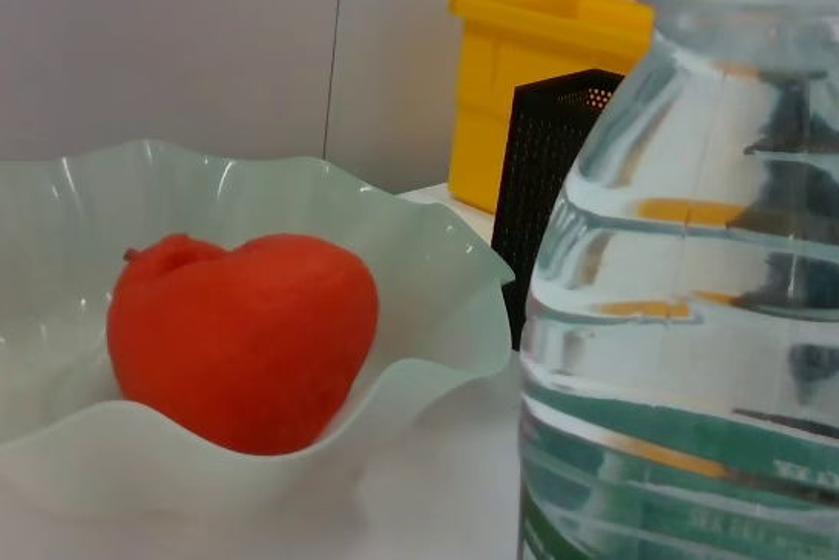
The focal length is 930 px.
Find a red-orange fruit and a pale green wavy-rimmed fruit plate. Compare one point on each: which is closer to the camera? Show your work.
Red-orange fruit: pixel (244, 338), depth ≈ 26.1 cm
Pale green wavy-rimmed fruit plate: pixel (43, 209), depth ≈ 35.4 cm
Depths: 26.1 < 35.4
Closer to the camera: red-orange fruit
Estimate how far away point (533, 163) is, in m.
0.364
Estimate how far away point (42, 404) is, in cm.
30.9
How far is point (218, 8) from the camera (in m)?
0.469
